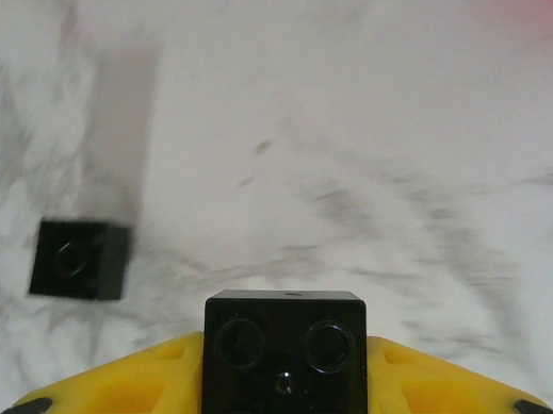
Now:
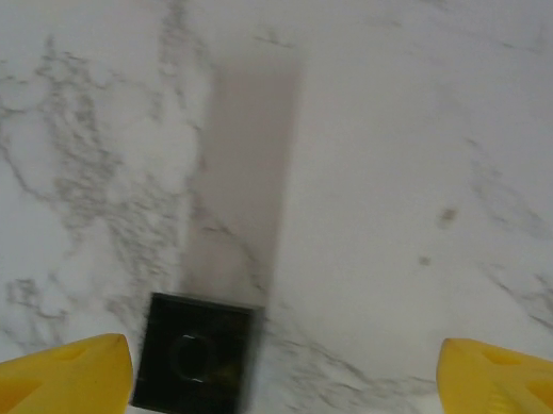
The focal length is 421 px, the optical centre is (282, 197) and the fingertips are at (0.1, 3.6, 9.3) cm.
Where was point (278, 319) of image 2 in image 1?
[145, 235]
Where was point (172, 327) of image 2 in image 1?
[54, 241]
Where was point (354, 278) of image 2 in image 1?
[197, 199]
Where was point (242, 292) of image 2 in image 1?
[120, 219]
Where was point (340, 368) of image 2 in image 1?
[188, 265]
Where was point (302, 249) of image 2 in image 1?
[160, 183]
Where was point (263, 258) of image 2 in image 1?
[134, 192]
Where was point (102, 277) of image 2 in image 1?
[22, 222]
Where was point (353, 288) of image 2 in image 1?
[196, 207]
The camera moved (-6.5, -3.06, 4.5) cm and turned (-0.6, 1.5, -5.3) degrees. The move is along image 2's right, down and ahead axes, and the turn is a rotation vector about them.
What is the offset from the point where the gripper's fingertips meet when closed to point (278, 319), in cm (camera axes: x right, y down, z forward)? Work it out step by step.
Match in image 1: (145, 235)
Lens distortion: small
Without the rotation = (145, 235) rotated by (0.6, -1.5, 5.3) degrees = (130, 217)
Disparity in x = 130 − 278 = -148 px
Pixels from centre = 130 − 282 = -152 px
Depth = (focal length × move right − pixels from centre × move ahead) / disparity = (421 × (-6.5) − (-152) × 4.5) / (-148) = (-2736.5 − (-684)) / (-148) = -2052.5 / (-148) = 13.9 cm
Right of the camera = (x − centre x) × depth / focal length = (278 − 282) × 13.9 / 421 = -0.1 cm
Down from the camera = (y − centre y) × depth / focal length = (319 − 197) × 13.9 / 421 = 4.0 cm
From the fingertips = (right, down, depth) − fingertips = (-0.1, 4.0, 13.9) − (0.1, 3.6, 9.3) = (-0.2, 0.4, 4.6) cm
Between the fingers? no
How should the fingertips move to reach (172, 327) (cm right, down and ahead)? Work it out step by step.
Match in image 1: (54, 241)
Lens distortion: small
Without the rotation = (54, 241) rotated by (0.6, -1.5, 5.3) degrees = (37, 215)
Disparity in x = 37 − 172 = -135 px
Pixels from centre = 37 − 282 = -245 px
Depth = (focal length × move right − pixels from centre × move ahead) / disparity = (421 × (-6.5) − (-245) × 4.5) / (-135) = (-2736.5 − (-1102.5)) / (-135) = -1634 / (-135) = 12.1 cm
Right of the camera = (x − centre x) × depth / focal length = (172 − 282) × 12.1 / 421 = -3.2 cm
Down from the camera = (y − centre y) × depth / focal length = (327 − 197) × 12.1 / 421 = 3.7 cm
From the fingertips = (right, down, depth) − fingertips = (-3.2, 3.7, 12.1) − (0.1, 3.6, 9.3) = (-3.3, 0.1, 2.8) cm
Between the fingers? no
